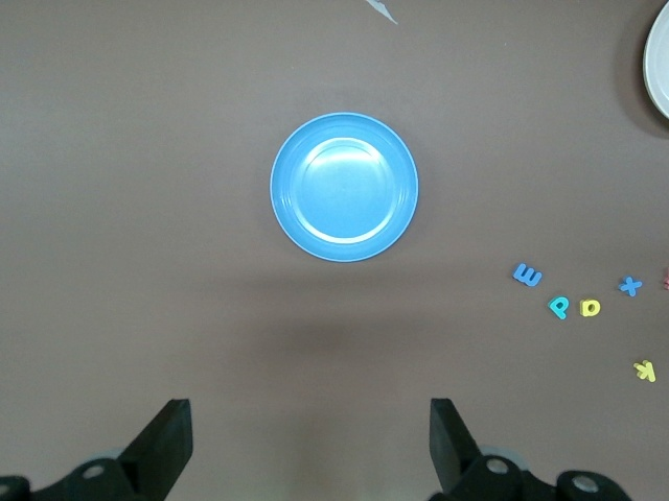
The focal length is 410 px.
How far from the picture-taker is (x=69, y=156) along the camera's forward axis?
561 mm

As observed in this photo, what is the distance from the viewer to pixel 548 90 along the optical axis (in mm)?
533

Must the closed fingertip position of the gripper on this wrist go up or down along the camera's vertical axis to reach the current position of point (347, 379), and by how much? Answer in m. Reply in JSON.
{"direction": "down", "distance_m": 0.124}

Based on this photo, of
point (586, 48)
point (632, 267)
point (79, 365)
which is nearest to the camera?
point (586, 48)

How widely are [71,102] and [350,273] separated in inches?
17.75

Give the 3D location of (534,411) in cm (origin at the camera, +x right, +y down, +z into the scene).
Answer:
(29.8, 23.8, 60.9)

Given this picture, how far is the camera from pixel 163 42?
1.752 feet

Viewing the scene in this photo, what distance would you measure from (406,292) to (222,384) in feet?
1.02

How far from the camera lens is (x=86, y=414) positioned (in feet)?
2.05

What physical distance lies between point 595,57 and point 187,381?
0.73 metres

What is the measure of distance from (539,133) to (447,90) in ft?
0.45

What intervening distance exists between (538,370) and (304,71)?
1.779 feet

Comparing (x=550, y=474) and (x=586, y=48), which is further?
(x=550, y=474)

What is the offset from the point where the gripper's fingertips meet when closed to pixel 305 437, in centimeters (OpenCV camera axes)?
(-3.9, 22.1, 46.0)

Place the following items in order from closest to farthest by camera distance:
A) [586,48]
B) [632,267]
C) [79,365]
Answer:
[586,48] → [632,267] → [79,365]

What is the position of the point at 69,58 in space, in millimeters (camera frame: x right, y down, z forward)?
(-361, -264, 540)

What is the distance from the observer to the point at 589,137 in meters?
0.54

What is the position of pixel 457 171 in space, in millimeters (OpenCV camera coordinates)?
(164, -114, 554)

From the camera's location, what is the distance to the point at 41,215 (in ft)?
1.89

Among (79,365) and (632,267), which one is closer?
(632,267)

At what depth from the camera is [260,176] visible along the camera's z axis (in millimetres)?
561

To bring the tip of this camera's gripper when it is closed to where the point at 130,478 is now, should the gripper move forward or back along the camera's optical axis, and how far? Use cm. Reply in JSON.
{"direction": "back", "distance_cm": 5.5}

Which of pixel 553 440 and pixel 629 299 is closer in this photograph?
pixel 629 299

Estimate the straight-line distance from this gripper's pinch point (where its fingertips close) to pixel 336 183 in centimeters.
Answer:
42.0

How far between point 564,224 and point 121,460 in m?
0.60

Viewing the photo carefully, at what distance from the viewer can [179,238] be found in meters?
0.58

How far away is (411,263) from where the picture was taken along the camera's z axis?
1.890 feet
